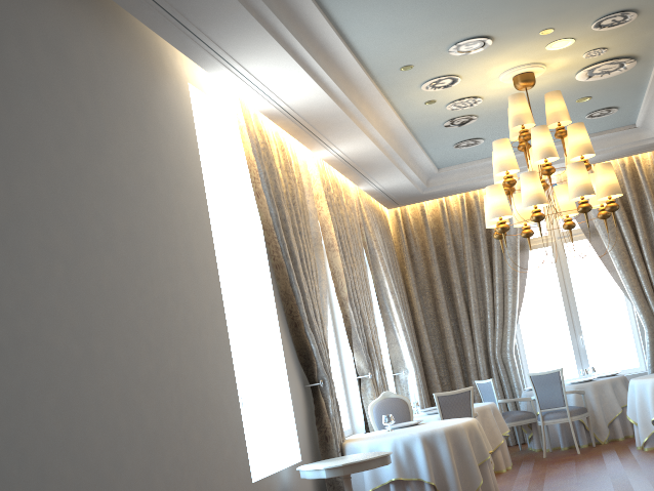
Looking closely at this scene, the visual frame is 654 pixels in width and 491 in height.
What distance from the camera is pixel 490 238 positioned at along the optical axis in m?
14.7

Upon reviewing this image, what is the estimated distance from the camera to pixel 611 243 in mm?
13921

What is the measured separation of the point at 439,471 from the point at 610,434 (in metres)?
4.82

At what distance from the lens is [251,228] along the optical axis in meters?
8.74

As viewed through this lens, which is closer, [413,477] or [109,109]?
[109,109]

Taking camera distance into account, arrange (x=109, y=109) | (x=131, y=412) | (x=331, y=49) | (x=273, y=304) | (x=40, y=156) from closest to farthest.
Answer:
(x=40, y=156) < (x=131, y=412) < (x=109, y=109) < (x=331, y=49) < (x=273, y=304)

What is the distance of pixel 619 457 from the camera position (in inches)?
414

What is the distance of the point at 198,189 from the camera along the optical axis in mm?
7269

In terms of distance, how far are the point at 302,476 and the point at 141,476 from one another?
8.52 feet

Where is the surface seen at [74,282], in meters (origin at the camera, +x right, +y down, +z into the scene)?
(-1.41, 0.21, 5.07)

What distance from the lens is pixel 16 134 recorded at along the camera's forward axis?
4.82 meters

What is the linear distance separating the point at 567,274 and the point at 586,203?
5.85m

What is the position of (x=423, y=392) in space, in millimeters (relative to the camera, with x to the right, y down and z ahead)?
(1464, 2216, 13698)

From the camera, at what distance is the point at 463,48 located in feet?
28.4

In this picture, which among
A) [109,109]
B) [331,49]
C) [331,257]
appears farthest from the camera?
[331,257]

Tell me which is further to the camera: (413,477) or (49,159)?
(413,477)

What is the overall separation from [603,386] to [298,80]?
6.84 metres

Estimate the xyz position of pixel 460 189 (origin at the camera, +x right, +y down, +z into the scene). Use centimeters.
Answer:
(210, -88, 1430)

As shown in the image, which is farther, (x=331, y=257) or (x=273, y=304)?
(x=331, y=257)

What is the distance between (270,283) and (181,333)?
92.4 inches

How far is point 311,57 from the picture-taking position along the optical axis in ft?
25.1

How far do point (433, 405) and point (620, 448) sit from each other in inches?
142

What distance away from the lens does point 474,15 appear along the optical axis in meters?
7.94
